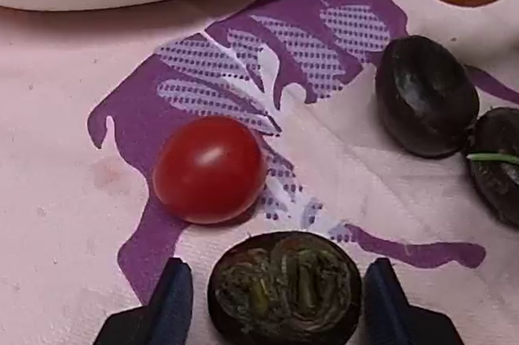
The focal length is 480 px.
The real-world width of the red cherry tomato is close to 29 millimetres.
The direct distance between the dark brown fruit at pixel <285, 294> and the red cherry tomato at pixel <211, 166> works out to 38 millimetres.
